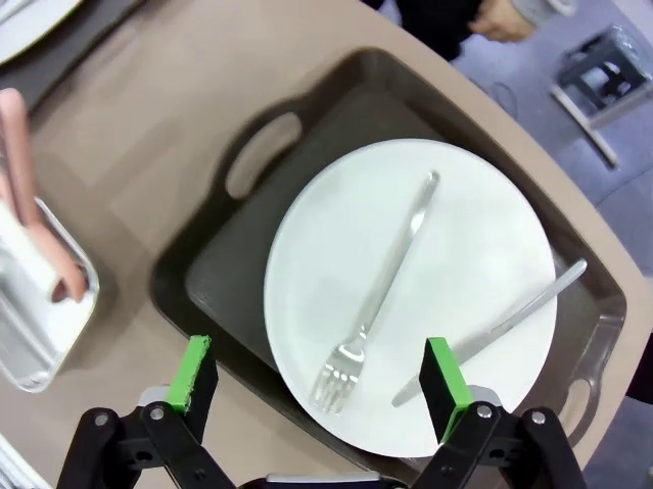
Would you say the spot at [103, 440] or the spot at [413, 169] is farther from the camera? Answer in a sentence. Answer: Comparing the spot at [103, 440] with the spot at [413, 169], the object at greater depth is the spot at [413, 169].
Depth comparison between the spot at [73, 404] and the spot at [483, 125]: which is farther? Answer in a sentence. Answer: In this photo, of the spot at [73, 404] and the spot at [483, 125], the more distant one is the spot at [483, 125].
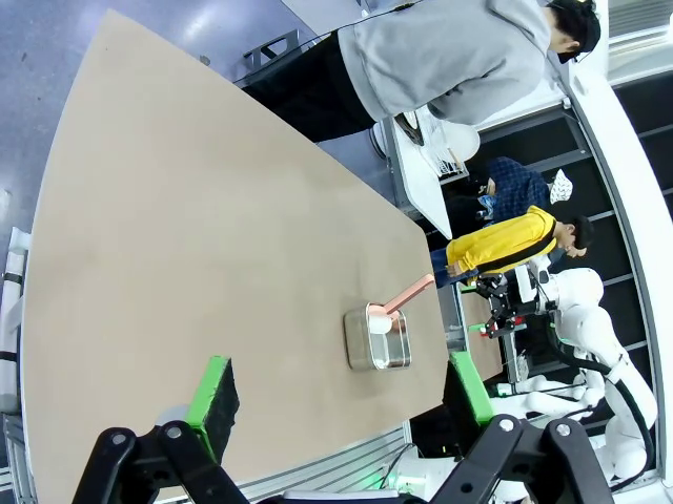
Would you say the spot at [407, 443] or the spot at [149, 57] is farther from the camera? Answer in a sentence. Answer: Comparing the spot at [407, 443] with the spot at [149, 57], the object at greater depth is the spot at [407, 443].
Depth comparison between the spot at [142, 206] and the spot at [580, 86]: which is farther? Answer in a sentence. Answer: In this photo, of the spot at [142, 206] and the spot at [580, 86], the more distant one is the spot at [580, 86].
